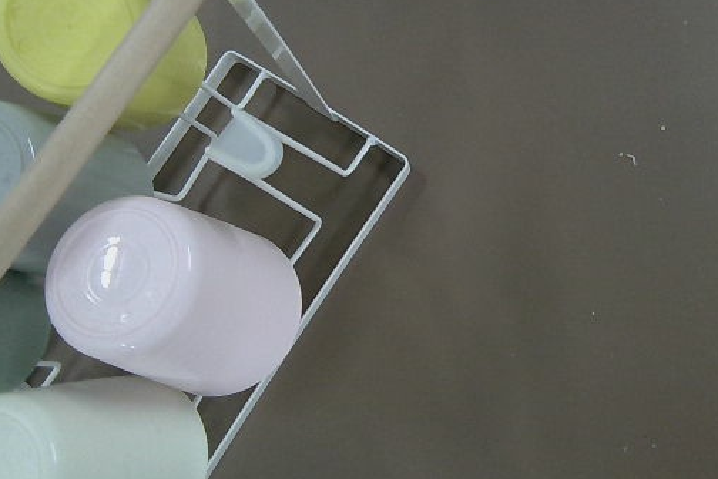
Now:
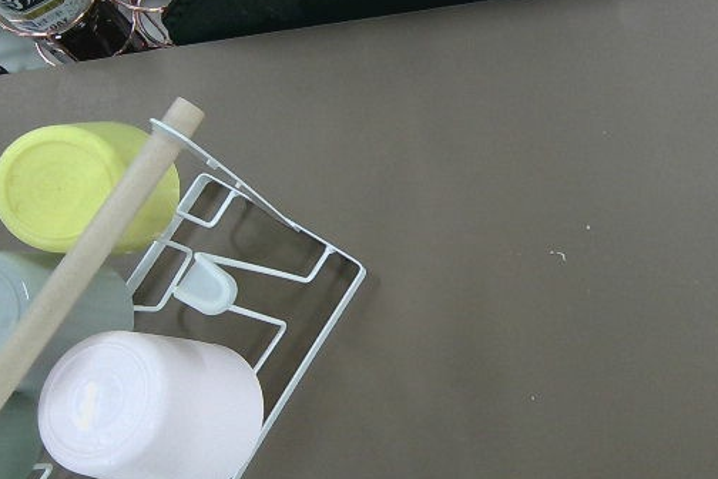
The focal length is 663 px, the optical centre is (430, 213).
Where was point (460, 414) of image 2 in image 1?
[512, 327]
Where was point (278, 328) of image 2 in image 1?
[313, 224]
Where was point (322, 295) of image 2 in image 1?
[361, 193]
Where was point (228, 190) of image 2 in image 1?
[257, 71]
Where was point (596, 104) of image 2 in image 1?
out of view
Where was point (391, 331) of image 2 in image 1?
[436, 234]
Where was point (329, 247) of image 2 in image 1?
[371, 138]
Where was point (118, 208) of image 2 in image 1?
[142, 45]
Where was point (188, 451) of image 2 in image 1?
[221, 340]
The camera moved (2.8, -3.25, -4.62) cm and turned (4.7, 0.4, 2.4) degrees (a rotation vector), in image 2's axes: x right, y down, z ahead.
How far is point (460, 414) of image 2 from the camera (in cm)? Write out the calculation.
In image 1: (512, 327)
Lens distortion: small
Corrected for the turn = (512, 327) rotated by (-4.7, -0.4, -2.4) degrees = (515, 380)
Parallax in x = 515 - 460 = 55 px
Pixels from centre = 515 - 430 = 85 px
Depth = (focal length * move right - pixels from centre * move ahead) / parallax = (663 * 2.8 - 85 * (-4.62)) / 55 = (1856.4 - (-392.7)) / 55 = 2249.1 / 55 = 40.9 cm
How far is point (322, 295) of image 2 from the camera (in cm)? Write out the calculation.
In image 1: (361, 193)
Lens distortion: small
Corrected for the turn = (361, 193) rotated by (-4.7, -0.4, -2.4) degrees = (357, 250)
Parallax in y = 250 - 295 = -45 px
Pixels from centre = 250 - 213 = 37 px
Depth = (focal length * move down - pixels from centre * move ahead) / parallax = (663 * (-3.25) - 37 * (-4.62)) / (-45) = (-2154.75 - (-170.94)) / (-45) = -1983.81 / (-45) = 44.1 cm
